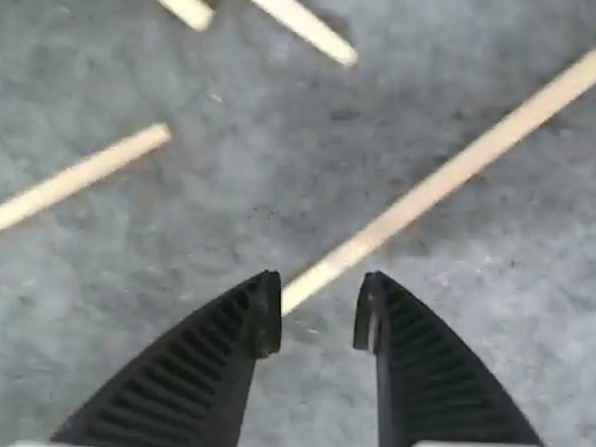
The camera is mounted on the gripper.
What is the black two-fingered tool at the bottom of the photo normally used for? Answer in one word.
Gripping
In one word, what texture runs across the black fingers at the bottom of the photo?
Ridged
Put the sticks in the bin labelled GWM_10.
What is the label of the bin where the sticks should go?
The sticks should go in the bin labelled GWM_10.
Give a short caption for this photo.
Gripper above scattered wooden sticks
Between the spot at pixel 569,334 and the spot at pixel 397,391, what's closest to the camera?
The spot at pixel 397,391 is nearer the lens.
